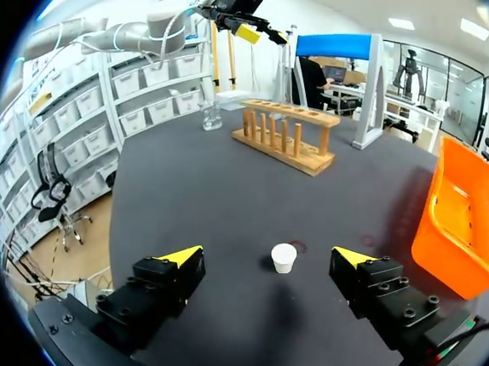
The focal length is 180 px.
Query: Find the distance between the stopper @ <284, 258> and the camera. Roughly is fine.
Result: 14 cm.
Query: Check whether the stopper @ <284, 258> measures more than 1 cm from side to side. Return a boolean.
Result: True
